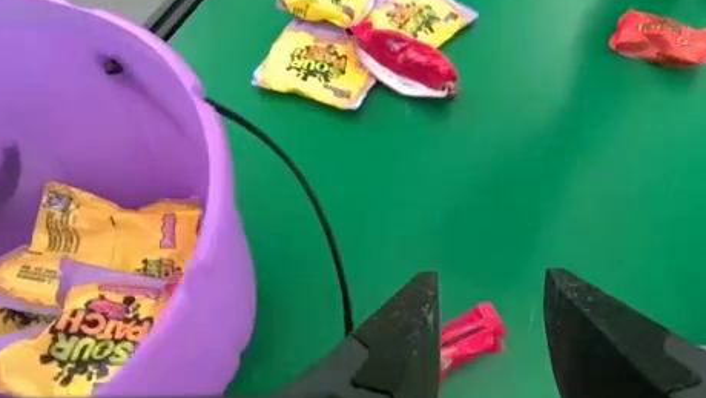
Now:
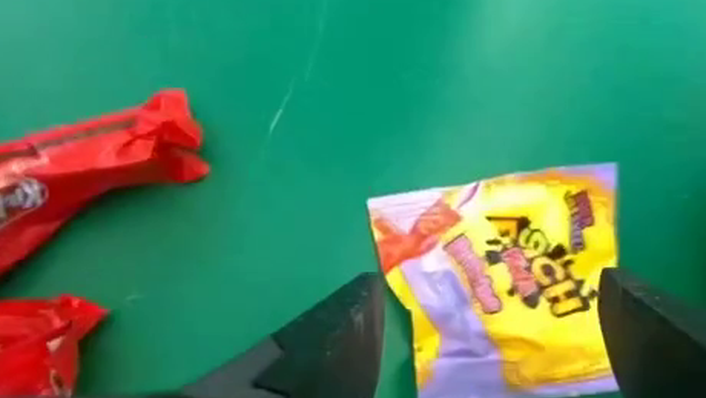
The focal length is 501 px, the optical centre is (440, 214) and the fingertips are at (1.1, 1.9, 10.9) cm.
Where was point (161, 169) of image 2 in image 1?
[492, 347]
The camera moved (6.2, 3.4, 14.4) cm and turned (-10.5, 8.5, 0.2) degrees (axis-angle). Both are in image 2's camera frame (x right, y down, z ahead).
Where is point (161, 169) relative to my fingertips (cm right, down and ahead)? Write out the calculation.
Same point in image 1: (492, 347)
Lens distortion: small
Corrected for the turn = (492, 347) rotated by (10.5, -8.5, -0.2) degrees = (417, 252)
Parallax in x = 417 - 161 = 256 px
Pixels from centre = 417 - 440 = -23 px
Depth = (focal length * move right - pixels from centre * move ahead) / parallax = (501 * 6.2 - (-23) * 14.4) / 256 = (3106.2 - (-331.2)) / 256 = 3437.4 / 256 = 13.4 cm
Right of the camera = (x - centre x) * depth / focal length = (161 - 440) * 13.4 / 501 = -7.5 cm
Down from the camera = (y - centre y) * depth / focal length = (169 - 214) * 13.4 / 501 = -1.2 cm
From the fingertips = (right, down, depth) - fingertips = (-7.5, -1.2, 13.4) - (1.1, 1.9, 10.9) = (-8.6, -3.1, 2.5) cm
Between the fingers? no
